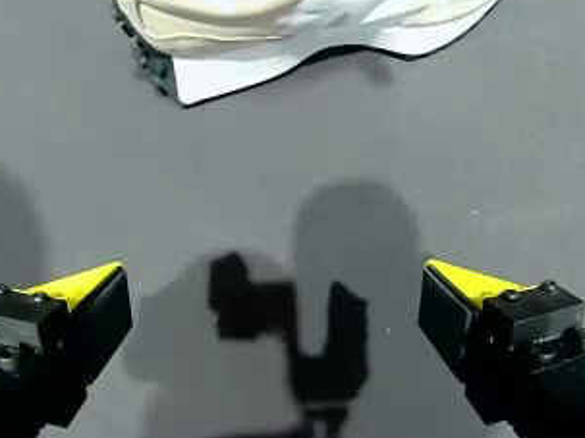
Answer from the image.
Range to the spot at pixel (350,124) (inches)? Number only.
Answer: 9.7
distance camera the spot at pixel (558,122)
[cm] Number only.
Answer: 24.8
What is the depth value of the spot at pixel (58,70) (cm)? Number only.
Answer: 24.8
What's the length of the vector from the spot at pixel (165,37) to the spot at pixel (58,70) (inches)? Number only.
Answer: 4.5
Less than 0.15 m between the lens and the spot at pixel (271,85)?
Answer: no
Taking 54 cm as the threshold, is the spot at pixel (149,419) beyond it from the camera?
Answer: no
